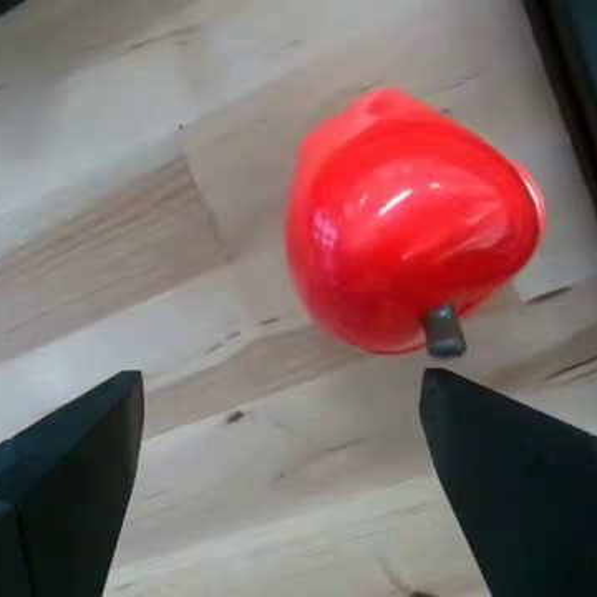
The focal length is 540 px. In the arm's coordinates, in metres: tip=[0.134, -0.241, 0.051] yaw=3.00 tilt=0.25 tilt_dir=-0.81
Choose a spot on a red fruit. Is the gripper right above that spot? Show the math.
Red fruit: pixel (410, 241)
Where the gripper would land: (310, 320)
Gap right in the picture ~ 0.023 m
Gap up in the picture ~ 0.031 m
Picture right, in the arm's axes = (cos(yaw), sin(yaw)) = (cos(3.00), sin(3.00)) = (-0.990, 0.141)
Picture up, in the arm's axes = (-sin(yaw), cos(yaw)) = (-0.141, -0.990)
Move = gap right * picture right + gap up * picture up = 0.023 * (-0.990, 0.141) + 0.031 * (-0.141, -0.990) = (-0.027, -0.027) m
New position = tip + move = (0.134, -0.241) + (-0.027, -0.027) = (0.107, -0.268) m
Length of the move = sqrt((-0.027)**2 + (-0.027)**2) = 0.038 m
Lined up (within 0.02 m)? 0.038 >= 0.02, so no
